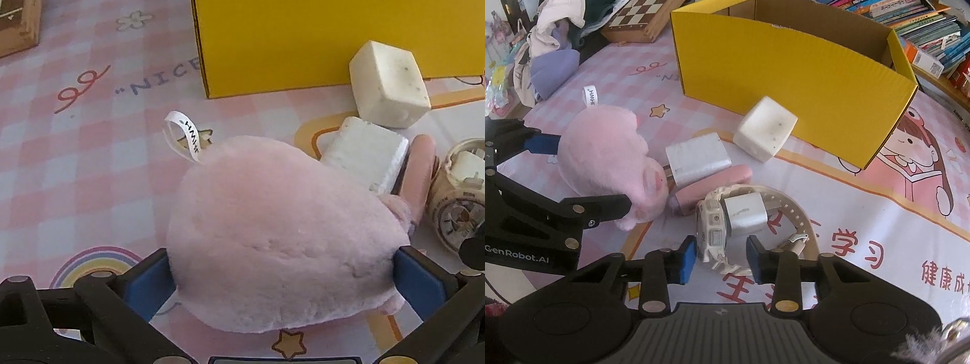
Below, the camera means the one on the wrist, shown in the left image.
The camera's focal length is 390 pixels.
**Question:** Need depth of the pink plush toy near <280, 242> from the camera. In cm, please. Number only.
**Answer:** 12.4

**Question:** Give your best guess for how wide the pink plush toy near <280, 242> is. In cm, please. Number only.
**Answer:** 8.4

